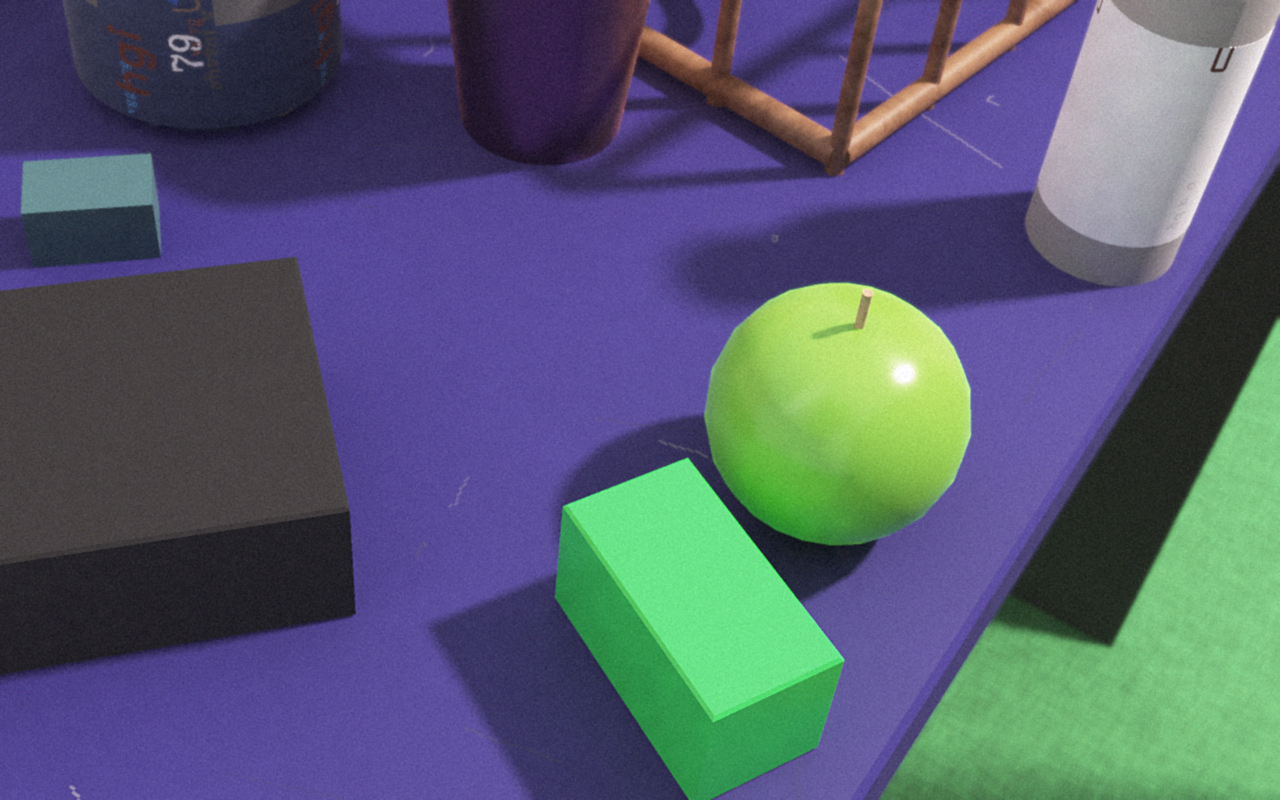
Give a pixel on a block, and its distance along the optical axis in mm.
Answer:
(694, 629), 338 mm

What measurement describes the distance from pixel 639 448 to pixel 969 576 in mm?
87

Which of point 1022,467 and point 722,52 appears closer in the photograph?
point 1022,467

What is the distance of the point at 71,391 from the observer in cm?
36.3

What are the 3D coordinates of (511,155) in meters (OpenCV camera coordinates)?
(-0.038, -0.073, 0.491)

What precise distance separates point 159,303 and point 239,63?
0.366 feet

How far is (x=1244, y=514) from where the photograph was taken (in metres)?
1.678

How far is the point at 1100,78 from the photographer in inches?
17.34

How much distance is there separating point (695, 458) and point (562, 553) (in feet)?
0.200

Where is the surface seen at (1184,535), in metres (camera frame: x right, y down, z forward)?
(0.544, 0.135, 1.651)

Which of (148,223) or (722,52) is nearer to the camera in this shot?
(148,223)

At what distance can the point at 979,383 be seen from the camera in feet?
1.460

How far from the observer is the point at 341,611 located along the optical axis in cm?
37.1

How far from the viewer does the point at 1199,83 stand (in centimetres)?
42.7

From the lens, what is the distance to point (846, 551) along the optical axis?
0.400 metres

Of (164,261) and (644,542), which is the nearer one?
(644,542)

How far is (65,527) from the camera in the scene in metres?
0.337

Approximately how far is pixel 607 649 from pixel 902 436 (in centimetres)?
8.0
